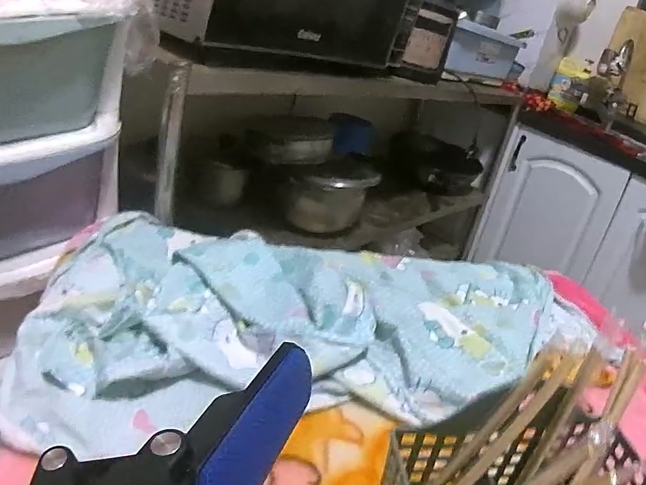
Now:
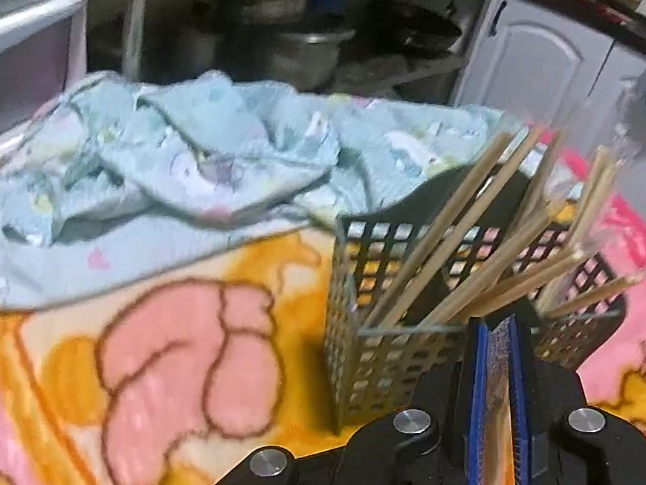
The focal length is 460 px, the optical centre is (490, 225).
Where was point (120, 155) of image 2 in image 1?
[161, 320]
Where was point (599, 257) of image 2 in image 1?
[628, 445]
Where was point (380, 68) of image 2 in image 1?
[405, 208]
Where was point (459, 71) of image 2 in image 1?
[480, 207]
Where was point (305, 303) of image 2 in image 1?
[352, 479]
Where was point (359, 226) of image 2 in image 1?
[411, 437]
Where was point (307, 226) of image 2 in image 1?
[347, 401]
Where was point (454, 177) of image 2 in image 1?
[499, 397]
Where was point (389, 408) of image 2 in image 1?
out of view
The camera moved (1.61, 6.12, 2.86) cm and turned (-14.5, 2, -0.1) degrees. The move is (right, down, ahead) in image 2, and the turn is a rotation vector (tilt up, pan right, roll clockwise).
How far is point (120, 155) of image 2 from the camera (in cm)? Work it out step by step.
Match in image 1: (161, 320)
Lens distortion: too large to triangulate
Estimated depth ≈ 29.5 cm
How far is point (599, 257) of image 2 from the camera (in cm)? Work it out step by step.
Match in image 1: (628, 445)
Lens distortion: too large to triangulate
Estimated depth ≈ 30.9 cm
